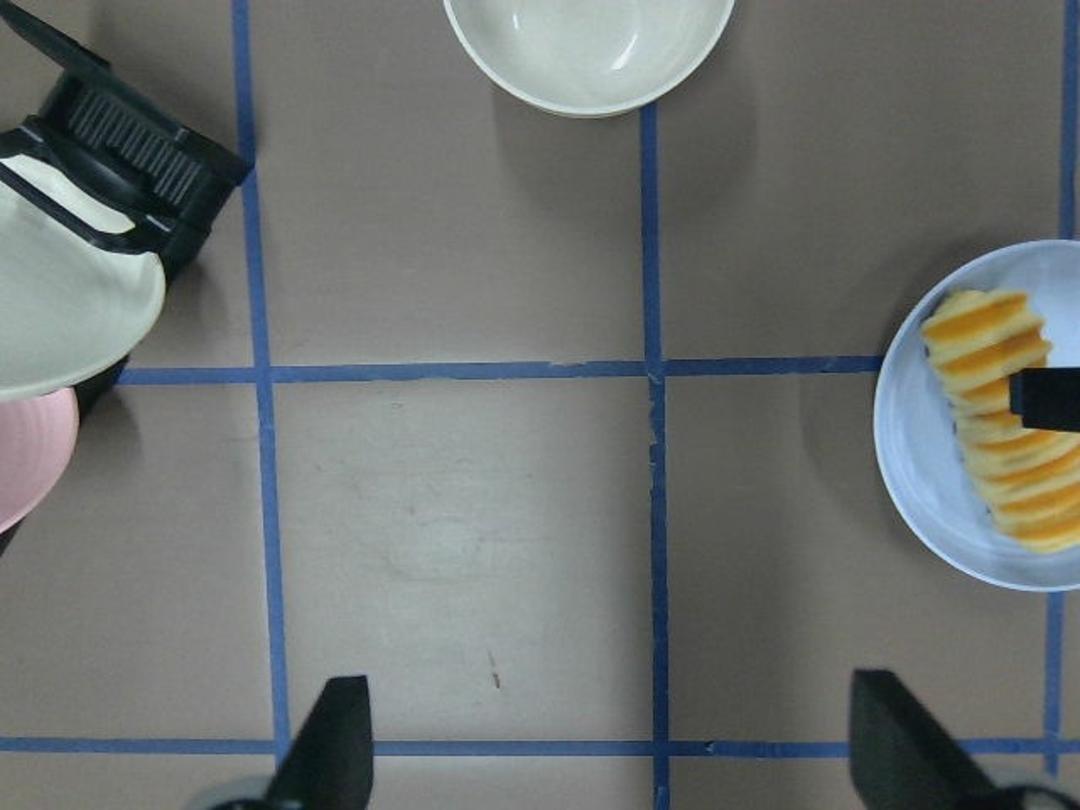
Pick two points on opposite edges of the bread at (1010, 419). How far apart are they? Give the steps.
True span ≈ 15.6 cm
Endpoints: (970, 291), (1051, 550)
Span in pixels = √((1051 - 970)² + (550 - 291)²) = 271 px
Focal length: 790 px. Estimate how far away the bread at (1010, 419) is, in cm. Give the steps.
Depth = focal length × true span / span in pixels = 790 × 15.6 / 271 = 45.5 cm
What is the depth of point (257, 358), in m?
0.477
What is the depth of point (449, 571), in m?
0.490
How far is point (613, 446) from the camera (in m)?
0.478
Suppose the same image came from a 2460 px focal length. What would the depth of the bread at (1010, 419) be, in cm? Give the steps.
Depth = focal length × true span / span in pixels = 2460 × 15.6 / 271 = 141.6 cm
